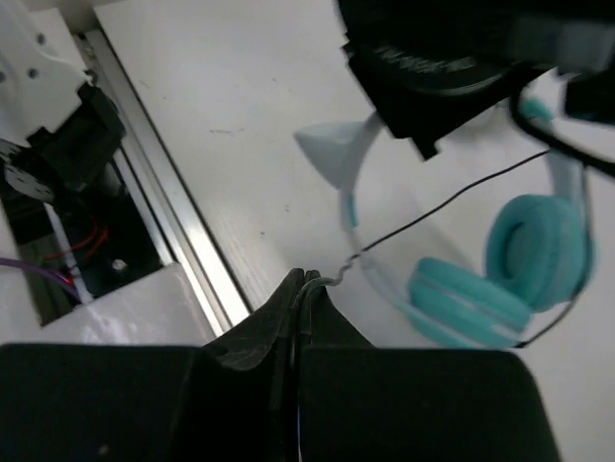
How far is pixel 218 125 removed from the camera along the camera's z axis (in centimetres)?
47.5

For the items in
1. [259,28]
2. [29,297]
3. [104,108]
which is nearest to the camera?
[104,108]

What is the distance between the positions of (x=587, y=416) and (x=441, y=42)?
1.417ft

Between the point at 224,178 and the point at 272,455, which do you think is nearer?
the point at 272,455

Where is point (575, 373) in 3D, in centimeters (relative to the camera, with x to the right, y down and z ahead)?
(27.3, 14.5, 39.2)

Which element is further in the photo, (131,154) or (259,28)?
(259,28)

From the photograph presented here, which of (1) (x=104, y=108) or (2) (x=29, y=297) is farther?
(2) (x=29, y=297)

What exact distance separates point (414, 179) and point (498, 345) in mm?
258

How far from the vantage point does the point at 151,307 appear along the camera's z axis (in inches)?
14.58

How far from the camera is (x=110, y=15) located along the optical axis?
0.534 m

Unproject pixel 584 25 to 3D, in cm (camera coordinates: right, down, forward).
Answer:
(6.2, -4.6, 8.5)

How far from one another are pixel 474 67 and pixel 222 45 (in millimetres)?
506

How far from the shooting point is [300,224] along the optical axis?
0.430 m

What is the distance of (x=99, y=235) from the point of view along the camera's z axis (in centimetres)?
39.5

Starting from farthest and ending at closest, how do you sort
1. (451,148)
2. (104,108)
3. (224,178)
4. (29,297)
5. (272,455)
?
(451,148)
(224,178)
(29,297)
(104,108)
(272,455)

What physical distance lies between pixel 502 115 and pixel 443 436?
1.962ft

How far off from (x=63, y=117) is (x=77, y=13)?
0.357 metres

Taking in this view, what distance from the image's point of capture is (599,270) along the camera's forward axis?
0.448 meters

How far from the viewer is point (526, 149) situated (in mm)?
516

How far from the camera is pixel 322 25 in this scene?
0.574 metres

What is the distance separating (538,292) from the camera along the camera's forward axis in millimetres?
258

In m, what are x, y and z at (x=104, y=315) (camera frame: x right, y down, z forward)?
(-0.184, 0.077, 0.363)

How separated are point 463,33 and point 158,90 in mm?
468
